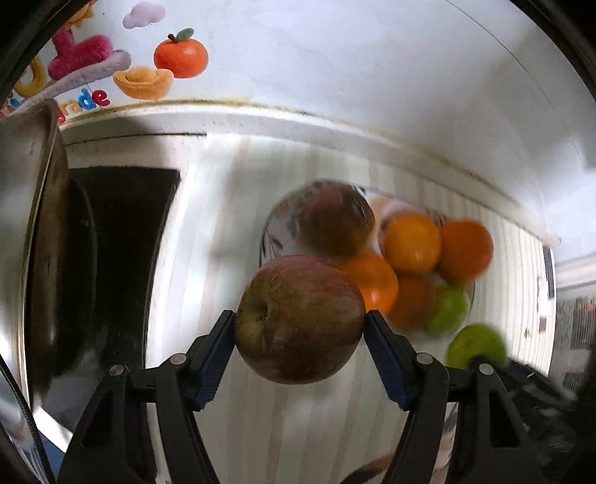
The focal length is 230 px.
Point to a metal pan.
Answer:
(37, 231)

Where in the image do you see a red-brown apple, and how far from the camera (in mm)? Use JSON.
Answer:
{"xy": [298, 320], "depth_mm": 77}

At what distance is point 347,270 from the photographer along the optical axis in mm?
186

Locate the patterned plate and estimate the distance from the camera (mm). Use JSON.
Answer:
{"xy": [276, 227], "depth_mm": 211}

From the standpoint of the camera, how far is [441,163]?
9.93 inches

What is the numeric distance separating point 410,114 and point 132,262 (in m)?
0.342

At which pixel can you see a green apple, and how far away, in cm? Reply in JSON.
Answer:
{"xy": [447, 307], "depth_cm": 19.5}

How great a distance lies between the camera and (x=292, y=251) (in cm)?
22.2

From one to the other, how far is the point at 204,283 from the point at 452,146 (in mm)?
339

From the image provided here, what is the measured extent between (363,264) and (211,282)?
0.144 metres

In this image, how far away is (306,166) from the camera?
0.258m

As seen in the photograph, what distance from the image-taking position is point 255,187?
241 millimetres

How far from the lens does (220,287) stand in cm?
21.3

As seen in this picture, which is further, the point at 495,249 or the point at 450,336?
the point at 495,249

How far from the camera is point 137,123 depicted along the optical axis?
0.209 metres

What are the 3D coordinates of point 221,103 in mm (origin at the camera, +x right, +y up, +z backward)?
(-89, 172, -209)

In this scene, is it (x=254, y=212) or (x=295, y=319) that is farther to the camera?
(x=254, y=212)

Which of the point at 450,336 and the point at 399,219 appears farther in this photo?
the point at 450,336

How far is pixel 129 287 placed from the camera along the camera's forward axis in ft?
0.618

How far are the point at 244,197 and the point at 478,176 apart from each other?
1.146 feet

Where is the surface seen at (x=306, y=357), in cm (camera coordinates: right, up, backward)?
(0.3, -3.9, -7.8)
